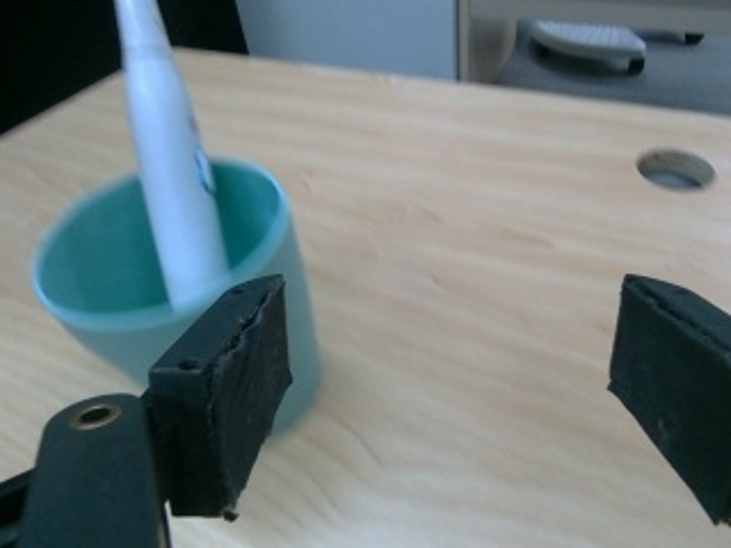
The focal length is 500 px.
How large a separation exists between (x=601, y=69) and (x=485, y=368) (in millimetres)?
1784

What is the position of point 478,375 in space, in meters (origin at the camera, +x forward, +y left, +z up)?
(0.232, -0.054, -0.048)

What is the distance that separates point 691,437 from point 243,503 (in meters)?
0.181

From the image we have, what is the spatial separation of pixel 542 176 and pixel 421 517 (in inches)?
9.34

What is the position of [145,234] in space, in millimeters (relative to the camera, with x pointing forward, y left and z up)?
(220, 93, 17)

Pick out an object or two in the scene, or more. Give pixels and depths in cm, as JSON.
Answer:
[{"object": "toothbrush", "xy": [170, 172], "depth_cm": 17.7}, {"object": "mug", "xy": [140, 284], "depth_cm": 22.0}]

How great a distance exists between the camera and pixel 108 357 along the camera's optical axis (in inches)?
6.29

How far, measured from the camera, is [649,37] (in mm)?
1797

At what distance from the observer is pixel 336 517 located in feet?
0.647

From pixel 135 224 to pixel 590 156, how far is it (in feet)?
0.964

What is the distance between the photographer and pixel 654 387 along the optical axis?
8.0cm

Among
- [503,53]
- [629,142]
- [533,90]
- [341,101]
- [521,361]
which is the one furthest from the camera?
[503,53]

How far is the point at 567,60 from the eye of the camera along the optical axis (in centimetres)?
174.3

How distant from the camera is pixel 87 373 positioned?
26.8 centimetres

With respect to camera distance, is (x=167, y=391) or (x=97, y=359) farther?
(x=97, y=359)

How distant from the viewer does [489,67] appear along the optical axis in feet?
5.355

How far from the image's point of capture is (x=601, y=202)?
0.307 meters

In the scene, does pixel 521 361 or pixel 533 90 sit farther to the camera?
pixel 533 90
